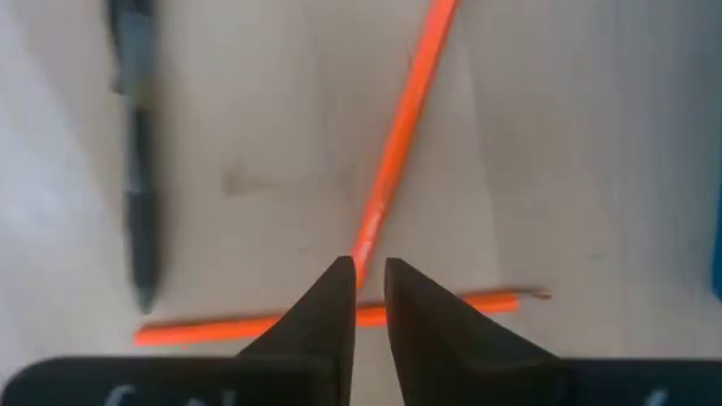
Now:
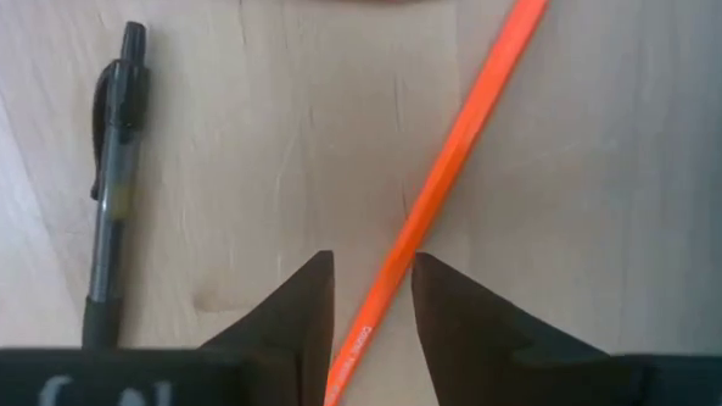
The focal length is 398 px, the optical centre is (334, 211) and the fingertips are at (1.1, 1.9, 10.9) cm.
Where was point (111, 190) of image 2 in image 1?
[133, 84]
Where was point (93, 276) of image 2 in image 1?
[127, 166]
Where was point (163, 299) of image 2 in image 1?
[195, 186]
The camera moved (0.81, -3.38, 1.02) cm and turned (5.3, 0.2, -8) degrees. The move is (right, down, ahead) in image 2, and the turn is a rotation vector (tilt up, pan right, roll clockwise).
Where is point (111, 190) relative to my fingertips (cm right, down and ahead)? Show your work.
Same point in image 1: (133, 84)
Lens distortion: small
Corrected for the turn = (133, 84) rotated by (-5.3, -0.2, 8) degrees = (153, 97)
Shift in y = 97 - 190 = -93 px
Pixels from centre = 97 - 211 = -114 px
Depth = (focal length * move down - pixels from centre * move ahead) / shift = (398 * (-3.38) - (-114) * 1.02) / (-93) = (-1345.24 - (-116.28)) / (-93) = -1228.96 / (-93) = 13.2 cm
Right of the camera = (x - centre x) * depth / focal length = (111 - 334) * 13.2 / 398 = -7.4 cm
Down from the camera = (y - centre y) * depth / focal length = (190 - 211) * 13.2 / 398 = -0.7 cm
Offset = (right, down, depth) - fingertips = (-7.4, -0.7, 13.2) - (1.1, 1.9, 10.9) = (-8.5, -2.6, 2.3) cm
Would closing now pinch that exact spot? no
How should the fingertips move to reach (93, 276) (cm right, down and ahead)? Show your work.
Same point in image 1: (127, 166)
Lens distortion: small
Corrected for the turn = (127, 166) rotated by (-5.3, -0.2, 8) degrees = (133, 175)
Shift in y = 175 - 276 = -101 px
Pixels from centre = 175 - 211 = -36 px
Depth = (focal length * move down - pixels from centre * move ahead) / shift = (398 * (-3.38) - (-36) * 1.02) / (-101) = (-1345.24 - (-36.72)) / (-101) = -1308.52 / (-101) = 13.0 cm
Right of the camera = (x - centre x) * depth / focal length = (93 - 334) * 13.0 / 398 = -7.9 cm
Down from the camera = (y - centre y) * depth / focal length = (276 - 211) * 13.0 / 398 = 2.1 cm
Offset = (right, down, depth) - fingertips = (-7.9, 2.1, 13.0) - (1.1, 1.9, 10.9) = (-9.0, 0.2, 2.1) cm
Would closing now pinch that exact spot? no
